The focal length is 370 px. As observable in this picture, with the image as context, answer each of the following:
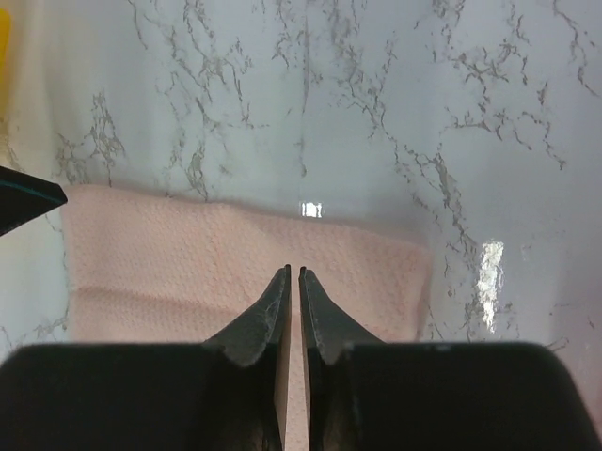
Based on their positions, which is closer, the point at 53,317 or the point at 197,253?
the point at 197,253

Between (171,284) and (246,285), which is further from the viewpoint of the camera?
(171,284)

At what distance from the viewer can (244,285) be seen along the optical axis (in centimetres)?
23.6

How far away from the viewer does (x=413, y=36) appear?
7.21 inches

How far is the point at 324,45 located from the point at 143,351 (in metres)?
0.200

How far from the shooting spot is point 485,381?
0.104ft

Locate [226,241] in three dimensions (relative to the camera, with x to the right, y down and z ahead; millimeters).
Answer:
(-47, 10, 236)

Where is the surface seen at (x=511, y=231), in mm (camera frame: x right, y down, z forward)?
(105, 3, 180)

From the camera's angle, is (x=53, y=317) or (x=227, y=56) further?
(x=53, y=317)

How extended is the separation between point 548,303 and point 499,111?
9.7 centimetres

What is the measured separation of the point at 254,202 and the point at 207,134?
0.053 m

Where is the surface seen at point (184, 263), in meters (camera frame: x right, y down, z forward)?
(-0.078, 0.025, 0.250)

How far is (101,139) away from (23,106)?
8.1 centimetres

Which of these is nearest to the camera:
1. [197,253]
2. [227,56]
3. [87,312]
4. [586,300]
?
[586,300]

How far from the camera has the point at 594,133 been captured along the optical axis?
0.537 ft

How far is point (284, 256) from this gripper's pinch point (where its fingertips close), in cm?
7.5

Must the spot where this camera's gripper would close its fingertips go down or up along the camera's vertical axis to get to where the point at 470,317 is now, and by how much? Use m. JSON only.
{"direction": "down", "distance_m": 0.027}

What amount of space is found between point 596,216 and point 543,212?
0.070ft

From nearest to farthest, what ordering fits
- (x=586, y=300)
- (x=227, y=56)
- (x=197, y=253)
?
1. (x=586, y=300)
2. (x=227, y=56)
3. (x=197, y=253)

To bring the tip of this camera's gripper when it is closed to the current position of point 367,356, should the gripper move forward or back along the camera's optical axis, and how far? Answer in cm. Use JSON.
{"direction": "back", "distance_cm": 11.6}

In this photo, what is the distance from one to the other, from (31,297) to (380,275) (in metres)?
0.294

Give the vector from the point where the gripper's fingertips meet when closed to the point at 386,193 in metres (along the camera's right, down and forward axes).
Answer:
(0.049, -0.039, 0.049)

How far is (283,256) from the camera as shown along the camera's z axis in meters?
0.224

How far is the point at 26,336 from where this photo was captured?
1.046ft

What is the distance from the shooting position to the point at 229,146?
22.6cm

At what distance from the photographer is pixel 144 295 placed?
0.266m

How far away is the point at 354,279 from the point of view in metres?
0.211
